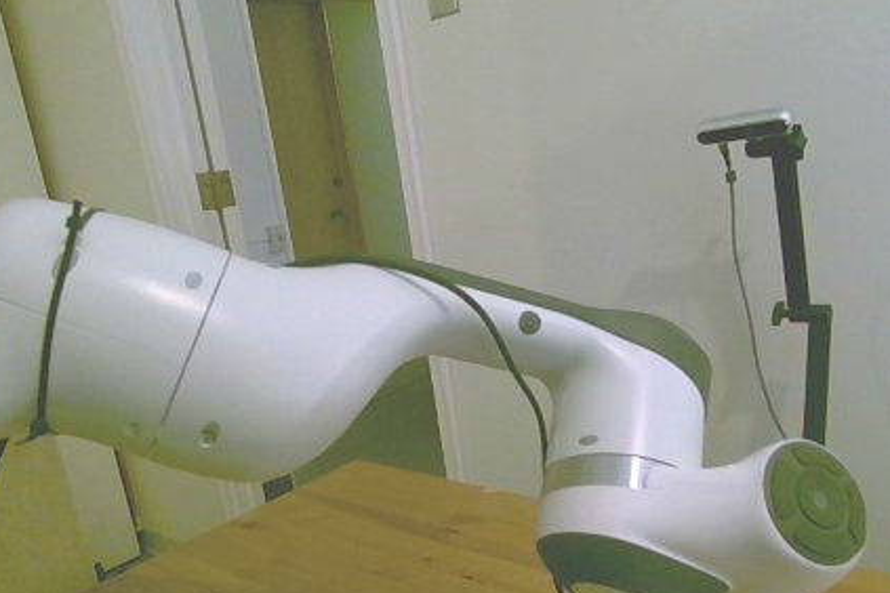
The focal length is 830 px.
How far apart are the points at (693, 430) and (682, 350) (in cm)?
5.0
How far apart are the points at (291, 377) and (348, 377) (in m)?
0.029
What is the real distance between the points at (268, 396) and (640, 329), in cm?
23.9
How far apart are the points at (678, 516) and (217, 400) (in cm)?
24.4
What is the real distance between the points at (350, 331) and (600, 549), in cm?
17.8
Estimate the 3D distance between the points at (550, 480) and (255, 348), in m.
0.197
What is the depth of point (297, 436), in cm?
37.8
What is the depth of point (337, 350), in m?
0.388
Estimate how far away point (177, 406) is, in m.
0.361
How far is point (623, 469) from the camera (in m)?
0.460
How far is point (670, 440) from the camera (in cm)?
47.6
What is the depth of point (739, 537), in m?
0.433
